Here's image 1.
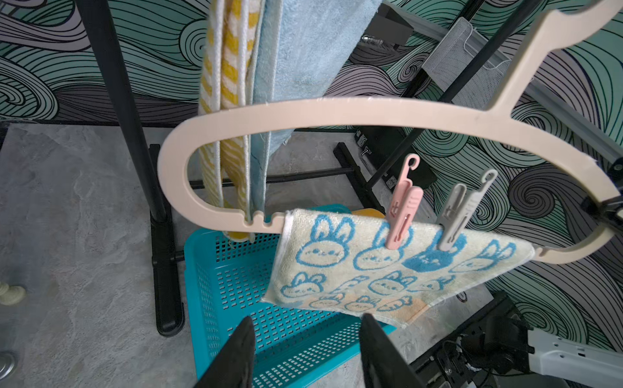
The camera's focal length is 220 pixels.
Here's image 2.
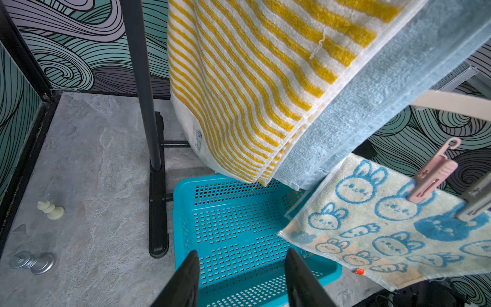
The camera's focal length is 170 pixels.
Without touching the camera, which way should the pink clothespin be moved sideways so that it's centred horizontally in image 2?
left
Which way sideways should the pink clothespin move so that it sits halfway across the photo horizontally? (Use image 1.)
left
